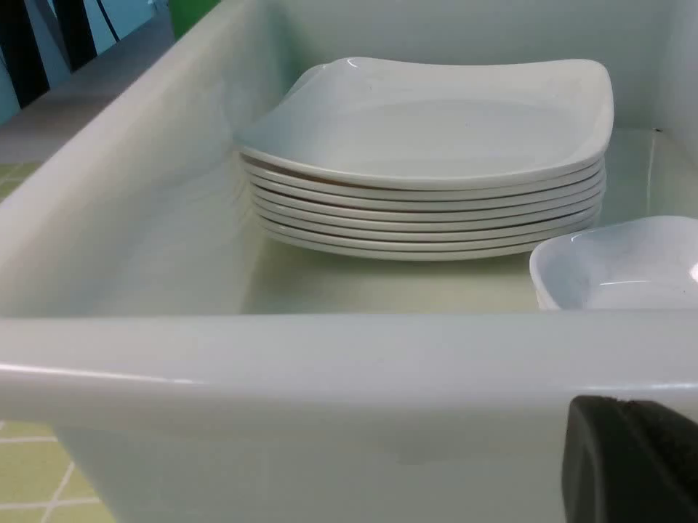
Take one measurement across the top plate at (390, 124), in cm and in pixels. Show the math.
Actual size ≈ 22.8 cm
Opposite edges: (256, 123), (611, 125)
Size in the image = √((611 - 256)² + (125 - 123)²) = 355 px
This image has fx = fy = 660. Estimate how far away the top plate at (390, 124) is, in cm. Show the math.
Depth = focal length · actual size / size in the image = 660 · 22.8 / 355 = 42.4 cm
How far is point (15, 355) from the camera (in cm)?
15.1
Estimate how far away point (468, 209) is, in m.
0.378
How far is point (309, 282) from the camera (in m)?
0.416
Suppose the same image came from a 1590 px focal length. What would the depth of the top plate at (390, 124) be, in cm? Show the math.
Depth = focal length · actual size / size in the image = 1590 · 22.8 / 355 = 102.1 cm
